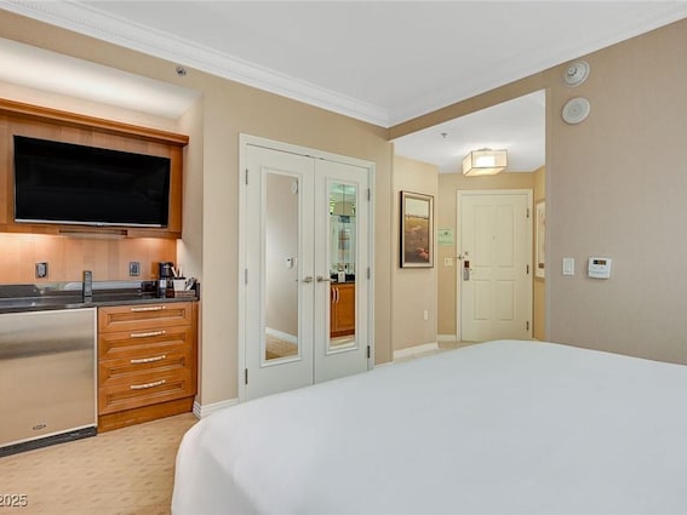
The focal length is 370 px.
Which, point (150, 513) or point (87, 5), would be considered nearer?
point (150, 513)

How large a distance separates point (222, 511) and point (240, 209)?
245 centimetres

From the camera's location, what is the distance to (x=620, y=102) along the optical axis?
231 centimetres

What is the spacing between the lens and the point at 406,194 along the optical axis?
4743 millimetres

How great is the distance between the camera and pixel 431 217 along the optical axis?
16.5ft

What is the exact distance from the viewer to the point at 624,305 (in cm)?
229

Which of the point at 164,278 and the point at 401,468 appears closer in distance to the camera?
the point at 401,468

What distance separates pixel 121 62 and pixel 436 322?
4440 mm

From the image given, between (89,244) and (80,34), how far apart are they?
151 cm

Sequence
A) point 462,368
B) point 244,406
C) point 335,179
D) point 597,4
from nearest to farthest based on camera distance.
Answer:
point 244,406 < point 462,368 < point 597,4 < point 335,179

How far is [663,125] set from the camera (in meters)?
2.15

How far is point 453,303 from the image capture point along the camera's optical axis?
538 centimetres

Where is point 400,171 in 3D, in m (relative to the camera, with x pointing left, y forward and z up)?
(-0.73, 4.70, 1.10)

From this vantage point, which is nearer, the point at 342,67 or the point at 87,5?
the point at 87,5

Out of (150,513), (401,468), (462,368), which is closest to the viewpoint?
(401,468)

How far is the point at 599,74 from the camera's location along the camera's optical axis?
241 cm

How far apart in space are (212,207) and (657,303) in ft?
9.88

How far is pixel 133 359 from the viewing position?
2.65m

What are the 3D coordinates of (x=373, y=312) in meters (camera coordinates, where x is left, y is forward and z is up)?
(-0.32, 3.86, -0.57)

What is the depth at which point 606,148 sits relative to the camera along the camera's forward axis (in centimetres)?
237

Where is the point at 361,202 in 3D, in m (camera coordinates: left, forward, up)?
(-0.19, 3.78, 0.56)

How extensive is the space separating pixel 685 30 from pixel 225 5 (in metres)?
2.66

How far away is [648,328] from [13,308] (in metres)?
3.80
